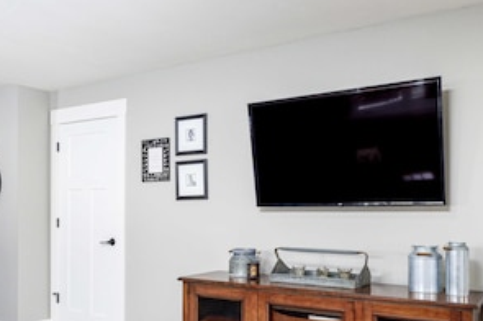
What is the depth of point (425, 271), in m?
2.92
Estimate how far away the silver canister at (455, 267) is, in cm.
283.8
